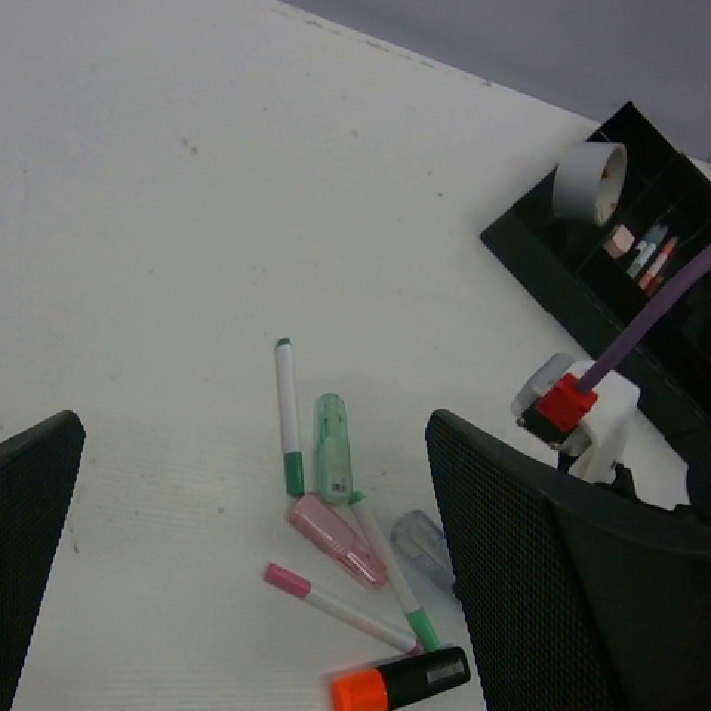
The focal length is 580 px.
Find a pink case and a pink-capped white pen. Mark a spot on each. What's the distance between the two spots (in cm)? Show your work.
Pink case: at (310, 517), depth ~ 40.7 cm
Pink-capped white pen: at (277, 576), depth ~ 38.6 cm
Gap across the image ~ 4.1 cm
Depth gap = 40.7 - 38.6 = 2.1 cm
Distance = sqrt(gap across the image**2 + depth gap**2) = sqrt(4.1**2 + 2.1**2) = 4.6 cm
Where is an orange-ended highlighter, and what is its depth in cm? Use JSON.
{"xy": [385, 688], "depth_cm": 37.3}
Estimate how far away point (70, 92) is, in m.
0.49
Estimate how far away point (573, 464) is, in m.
0.29
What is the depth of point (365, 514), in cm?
43.0
